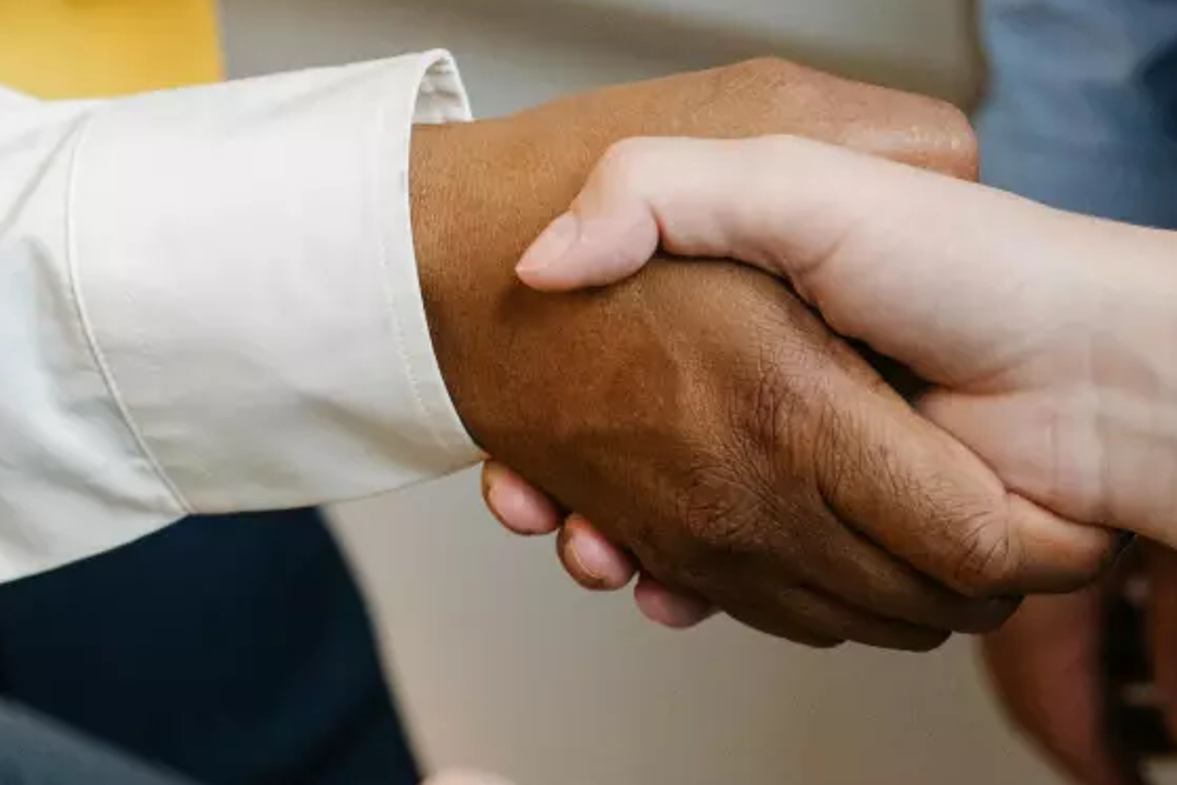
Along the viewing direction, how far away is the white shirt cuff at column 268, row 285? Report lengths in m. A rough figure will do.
Maybe 0.68 m.
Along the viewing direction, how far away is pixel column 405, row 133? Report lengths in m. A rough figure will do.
Maybe 0.69 m.
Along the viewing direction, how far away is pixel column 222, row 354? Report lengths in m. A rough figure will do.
Maybe 0.69 m.
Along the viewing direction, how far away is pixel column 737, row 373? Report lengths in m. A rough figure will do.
Maybe 0.69 m.
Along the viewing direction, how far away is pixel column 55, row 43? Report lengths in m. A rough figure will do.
Maybe 0.87 m.
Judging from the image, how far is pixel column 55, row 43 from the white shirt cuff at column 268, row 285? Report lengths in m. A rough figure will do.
Looks like 0.21 m.
